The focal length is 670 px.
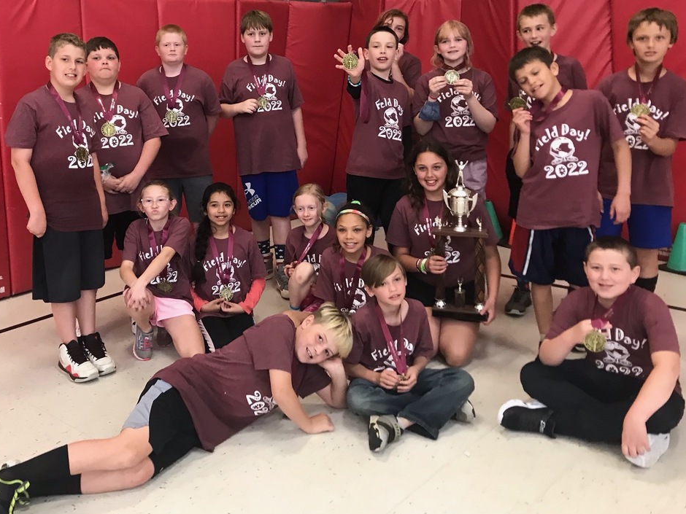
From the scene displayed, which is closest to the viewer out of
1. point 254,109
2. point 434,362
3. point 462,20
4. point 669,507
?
point 669,507

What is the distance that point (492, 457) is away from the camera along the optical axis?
258cm

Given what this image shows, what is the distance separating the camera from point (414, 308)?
285 cm

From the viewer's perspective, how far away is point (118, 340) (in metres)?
3.64

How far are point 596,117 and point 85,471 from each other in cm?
255

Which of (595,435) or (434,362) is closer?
(595,435)

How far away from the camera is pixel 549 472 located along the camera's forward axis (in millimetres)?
2482

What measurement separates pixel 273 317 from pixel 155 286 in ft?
3.44

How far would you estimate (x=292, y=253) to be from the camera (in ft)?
12.4

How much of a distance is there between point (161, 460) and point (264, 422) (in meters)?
0.50

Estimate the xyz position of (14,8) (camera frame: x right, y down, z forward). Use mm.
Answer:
(-1892, -1435, 3880)

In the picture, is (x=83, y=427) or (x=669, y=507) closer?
(x=669, y=507)

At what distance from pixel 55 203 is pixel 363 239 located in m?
1.44

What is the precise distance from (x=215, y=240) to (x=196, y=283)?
0.24 m

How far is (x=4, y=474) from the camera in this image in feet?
7.21

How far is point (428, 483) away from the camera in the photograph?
2.43 meters

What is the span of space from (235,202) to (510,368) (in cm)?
162

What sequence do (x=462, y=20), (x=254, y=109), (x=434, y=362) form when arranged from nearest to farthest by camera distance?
(x=434, y=362)
(x=254, y=109)
(x=462, y=20)

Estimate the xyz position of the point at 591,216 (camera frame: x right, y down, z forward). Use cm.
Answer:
(113, -18, 307)

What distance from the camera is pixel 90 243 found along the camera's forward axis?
10.6 feet

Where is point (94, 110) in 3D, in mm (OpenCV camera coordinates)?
(-1335, -788, 3615)

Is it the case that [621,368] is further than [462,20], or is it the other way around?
[462,20]

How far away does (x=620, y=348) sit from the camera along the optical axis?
2614 mm
